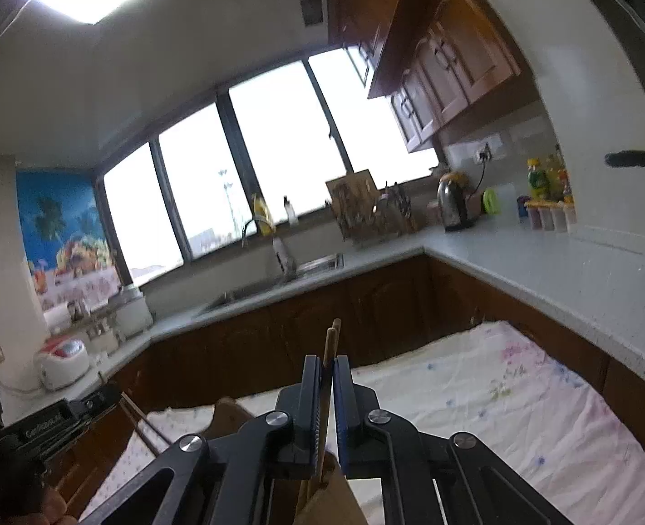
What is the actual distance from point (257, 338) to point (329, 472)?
1.106 metres

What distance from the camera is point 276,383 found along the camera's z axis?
120.4 cm

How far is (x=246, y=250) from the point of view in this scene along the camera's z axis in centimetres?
173.4

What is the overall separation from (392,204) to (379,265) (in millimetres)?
493

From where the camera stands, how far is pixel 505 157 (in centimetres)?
104.2

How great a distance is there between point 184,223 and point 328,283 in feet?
4.350

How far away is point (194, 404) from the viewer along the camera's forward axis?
1.251m

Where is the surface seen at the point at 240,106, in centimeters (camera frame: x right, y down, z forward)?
(-58.0, -113.4, 171.9)

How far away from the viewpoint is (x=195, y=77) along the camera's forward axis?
1.422m

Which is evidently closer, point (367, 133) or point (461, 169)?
point (461, 169)

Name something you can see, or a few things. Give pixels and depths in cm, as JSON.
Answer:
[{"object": "brown holder", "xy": [331, 511], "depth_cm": 12.2}]

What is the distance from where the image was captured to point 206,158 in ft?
5.880

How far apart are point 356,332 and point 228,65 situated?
1.826 metres

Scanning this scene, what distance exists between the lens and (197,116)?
68.59 inches

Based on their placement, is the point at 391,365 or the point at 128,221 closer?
the point at 391,365

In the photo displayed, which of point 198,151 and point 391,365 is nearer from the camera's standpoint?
point 391,365

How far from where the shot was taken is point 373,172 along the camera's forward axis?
5.730ft

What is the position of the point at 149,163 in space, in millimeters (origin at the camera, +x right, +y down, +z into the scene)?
(-1349, -809, 1791)
